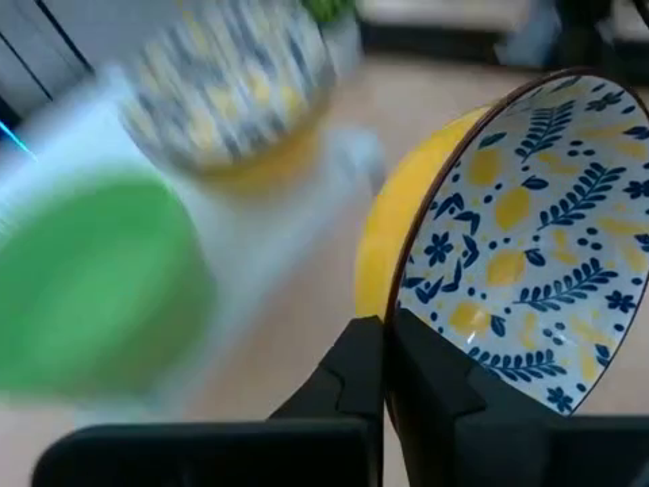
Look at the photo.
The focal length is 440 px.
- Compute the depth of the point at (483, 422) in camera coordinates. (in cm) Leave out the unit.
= 5.2
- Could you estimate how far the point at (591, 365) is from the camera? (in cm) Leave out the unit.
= 15.6
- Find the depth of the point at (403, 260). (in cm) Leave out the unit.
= 9.9
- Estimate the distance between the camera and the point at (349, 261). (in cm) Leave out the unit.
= 41.6
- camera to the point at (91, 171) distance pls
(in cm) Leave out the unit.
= 32.0
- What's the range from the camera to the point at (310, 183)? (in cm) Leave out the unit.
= 26.2
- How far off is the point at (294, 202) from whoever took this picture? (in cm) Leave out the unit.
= 25.5
